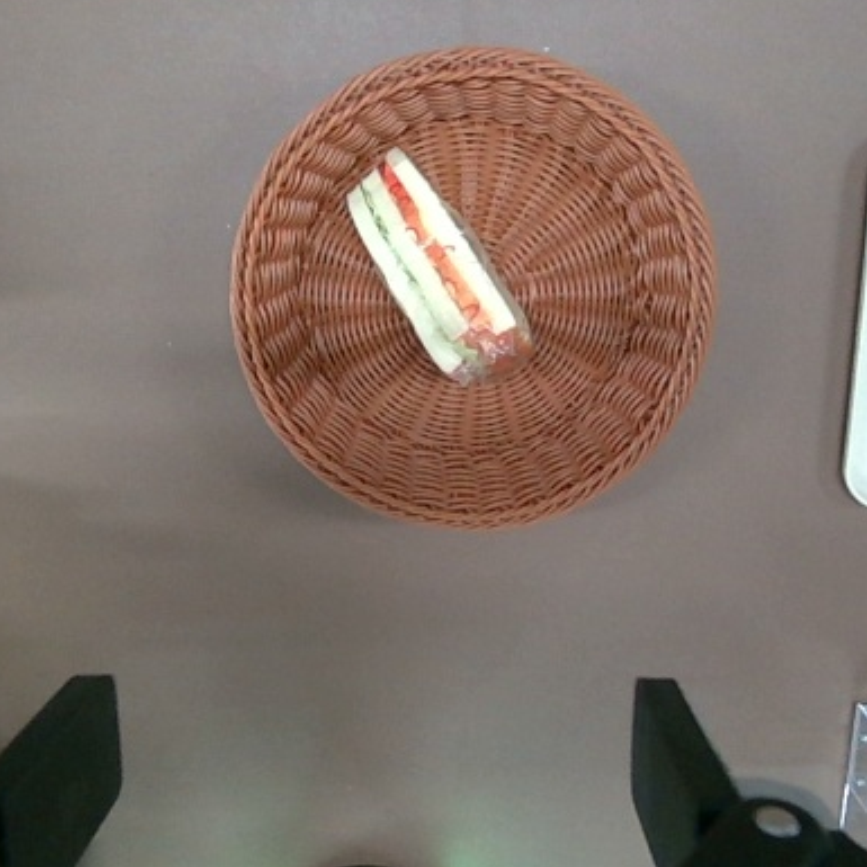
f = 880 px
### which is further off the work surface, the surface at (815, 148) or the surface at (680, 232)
the surface at (680, 232)

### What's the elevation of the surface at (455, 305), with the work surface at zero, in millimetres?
117 mm

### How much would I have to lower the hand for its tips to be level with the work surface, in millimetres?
436 mm

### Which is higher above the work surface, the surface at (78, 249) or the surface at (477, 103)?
the surface at (477, 103)

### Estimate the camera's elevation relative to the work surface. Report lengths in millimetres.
578 mm

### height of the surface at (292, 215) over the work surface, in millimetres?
33 mm

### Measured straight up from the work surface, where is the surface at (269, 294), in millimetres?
40 mm

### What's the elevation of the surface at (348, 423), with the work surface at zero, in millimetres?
21 mm

